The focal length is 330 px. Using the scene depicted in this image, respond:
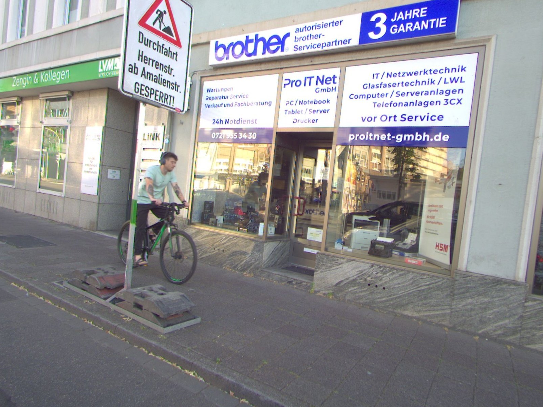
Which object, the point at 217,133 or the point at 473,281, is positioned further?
the point at 217,133

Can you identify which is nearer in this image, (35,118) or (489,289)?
(489,289)

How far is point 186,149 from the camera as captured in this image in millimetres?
6580

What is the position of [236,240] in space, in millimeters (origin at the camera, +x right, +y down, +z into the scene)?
(-584, 604, 5723)

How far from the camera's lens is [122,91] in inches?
133

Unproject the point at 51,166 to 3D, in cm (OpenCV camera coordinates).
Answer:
(-603, -99, 957)

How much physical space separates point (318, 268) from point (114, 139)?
576 centimetres

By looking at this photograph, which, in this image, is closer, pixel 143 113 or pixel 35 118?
pixel 143 113

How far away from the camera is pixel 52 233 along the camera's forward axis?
7574 millimetres

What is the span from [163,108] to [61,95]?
666 centimetres

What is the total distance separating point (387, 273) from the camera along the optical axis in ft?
14.2

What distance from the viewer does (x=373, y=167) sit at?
14.0 meters

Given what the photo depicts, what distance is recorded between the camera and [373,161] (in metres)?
12.7

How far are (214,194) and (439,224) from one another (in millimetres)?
4302

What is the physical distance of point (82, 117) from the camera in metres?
8.54

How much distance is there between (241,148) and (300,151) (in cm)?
239

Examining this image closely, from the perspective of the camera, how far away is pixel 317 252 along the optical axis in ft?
19.2

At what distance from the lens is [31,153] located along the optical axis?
9917mm

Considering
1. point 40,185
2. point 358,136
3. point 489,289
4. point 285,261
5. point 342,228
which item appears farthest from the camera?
point 40,185

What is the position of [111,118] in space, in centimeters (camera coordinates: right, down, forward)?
(-374, -192, 813)

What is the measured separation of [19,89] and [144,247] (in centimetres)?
741

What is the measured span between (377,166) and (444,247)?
973 cm

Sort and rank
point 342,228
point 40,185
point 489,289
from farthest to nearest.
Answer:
1. point 40,185
2. point 342,228
3. point 489,289
